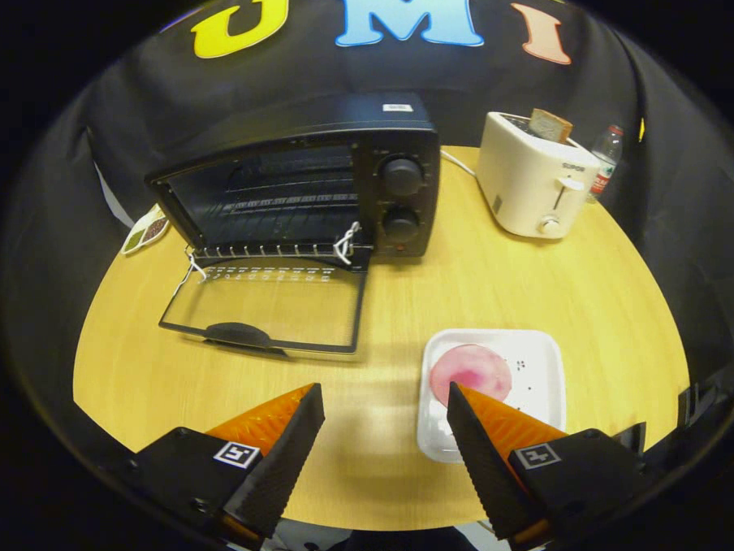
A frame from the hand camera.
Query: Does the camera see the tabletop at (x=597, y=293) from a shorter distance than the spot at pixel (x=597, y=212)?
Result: yes
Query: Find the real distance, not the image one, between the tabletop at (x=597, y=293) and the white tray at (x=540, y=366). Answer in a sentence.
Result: My estimate is 17.7 cm.
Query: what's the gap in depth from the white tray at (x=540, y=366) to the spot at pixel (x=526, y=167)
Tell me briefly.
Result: Around 3.4 cm deeper.
